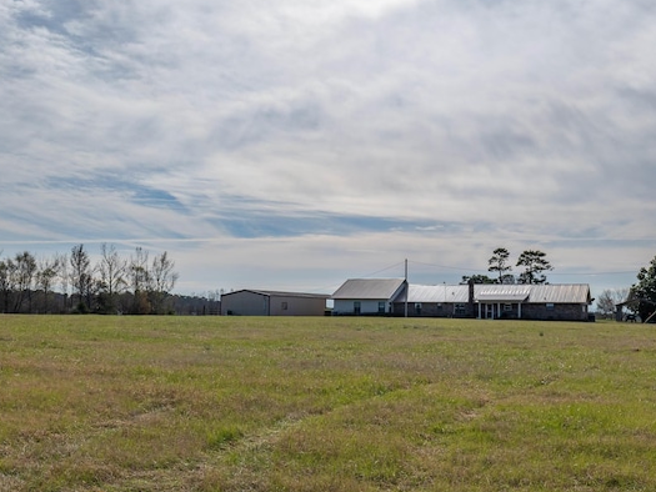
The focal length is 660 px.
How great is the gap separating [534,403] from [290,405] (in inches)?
174

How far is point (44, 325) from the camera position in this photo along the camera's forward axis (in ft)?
115

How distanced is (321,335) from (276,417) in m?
20.5

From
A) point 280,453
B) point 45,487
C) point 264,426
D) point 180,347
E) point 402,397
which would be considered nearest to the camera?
point 45,487

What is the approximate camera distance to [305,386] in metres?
13.5

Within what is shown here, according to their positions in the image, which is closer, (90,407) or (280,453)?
(280,453)

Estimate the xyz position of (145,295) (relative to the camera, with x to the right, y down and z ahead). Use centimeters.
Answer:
(-2187, 594, 7916)

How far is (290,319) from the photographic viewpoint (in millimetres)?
56387

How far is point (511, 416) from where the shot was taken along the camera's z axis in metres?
10.7

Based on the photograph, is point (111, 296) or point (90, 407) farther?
point (111, 296)

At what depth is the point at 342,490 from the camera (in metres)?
6.74

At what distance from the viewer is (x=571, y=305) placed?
7854 centimetres

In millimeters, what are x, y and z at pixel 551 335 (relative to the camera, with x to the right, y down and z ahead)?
(12045, 4816, 34988)

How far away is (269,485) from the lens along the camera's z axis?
6.92 m

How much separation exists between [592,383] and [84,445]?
11064 millimetres

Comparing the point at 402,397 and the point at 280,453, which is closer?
the point at 280,453

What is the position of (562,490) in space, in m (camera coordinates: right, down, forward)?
(2.48, 2.58, 6.85)

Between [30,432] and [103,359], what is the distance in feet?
30.1

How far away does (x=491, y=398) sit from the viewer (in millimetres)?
12544

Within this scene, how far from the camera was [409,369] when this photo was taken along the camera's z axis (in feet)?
55.6

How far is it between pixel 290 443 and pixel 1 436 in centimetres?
378

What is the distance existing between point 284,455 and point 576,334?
107ft

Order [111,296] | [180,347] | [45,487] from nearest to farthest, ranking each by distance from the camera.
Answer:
[45,487]
[180,347]
[111,296]
